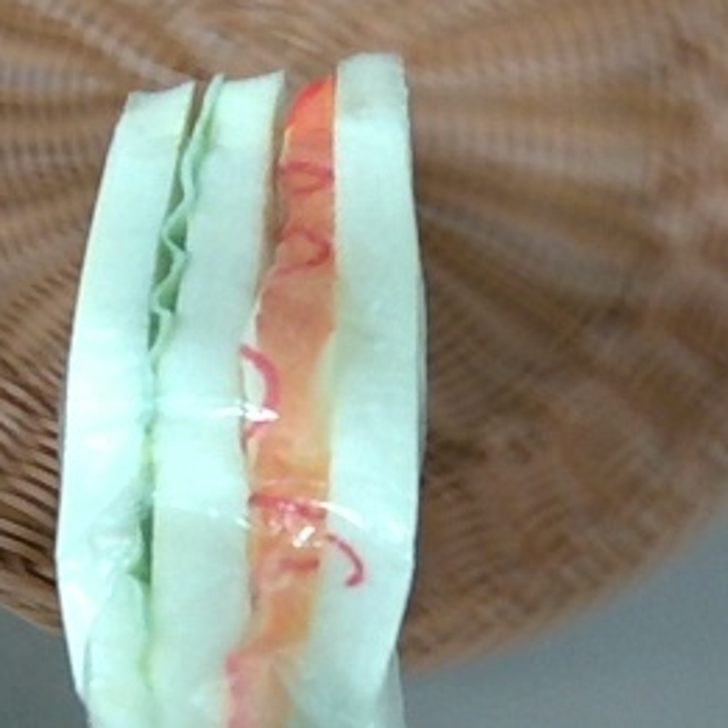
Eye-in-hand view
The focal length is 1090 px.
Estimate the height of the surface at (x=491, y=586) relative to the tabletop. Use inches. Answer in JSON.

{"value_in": 2.0}

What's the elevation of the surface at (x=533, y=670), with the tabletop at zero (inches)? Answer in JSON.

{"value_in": 0.0}

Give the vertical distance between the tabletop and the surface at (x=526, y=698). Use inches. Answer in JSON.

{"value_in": 0.0}

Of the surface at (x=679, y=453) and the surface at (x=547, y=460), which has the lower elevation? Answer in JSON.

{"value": "surface at (x=547, y=460)"}

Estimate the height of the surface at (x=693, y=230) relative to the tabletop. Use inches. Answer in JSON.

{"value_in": 0.9}

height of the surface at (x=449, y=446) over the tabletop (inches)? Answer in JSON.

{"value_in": 0.6}

